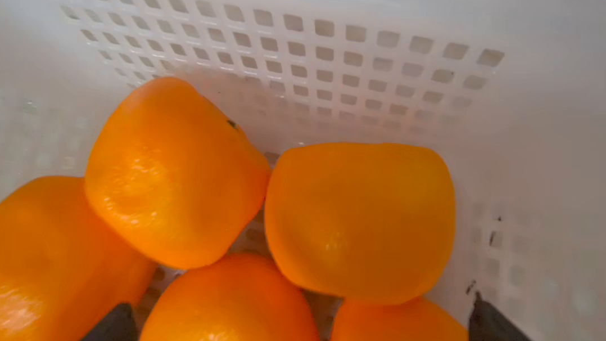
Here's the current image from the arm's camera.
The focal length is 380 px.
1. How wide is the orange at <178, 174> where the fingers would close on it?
2.5 inches
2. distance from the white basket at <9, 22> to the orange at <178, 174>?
4.1 inches
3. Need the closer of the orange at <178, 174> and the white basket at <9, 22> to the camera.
the orange
